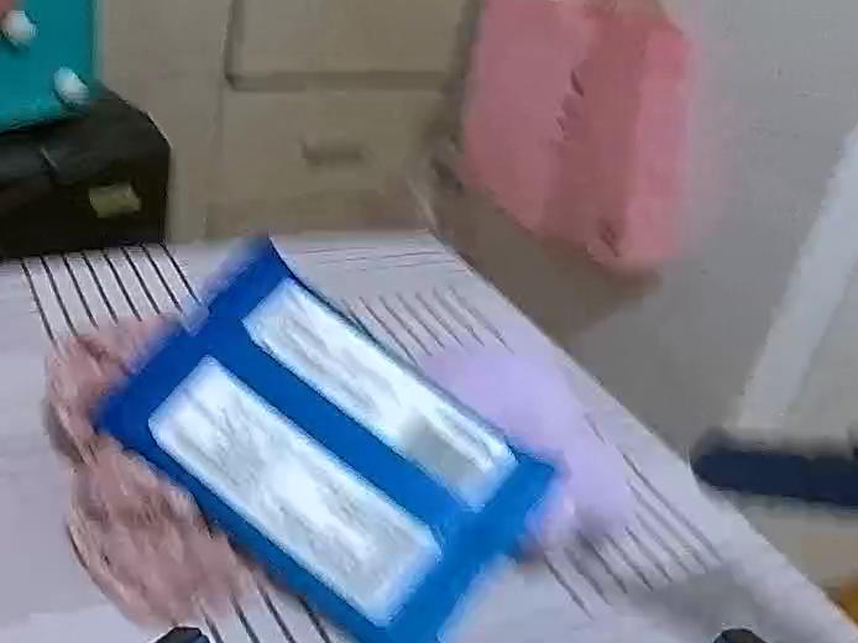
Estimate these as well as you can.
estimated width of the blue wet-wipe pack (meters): 0.075
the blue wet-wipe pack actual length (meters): 0.123
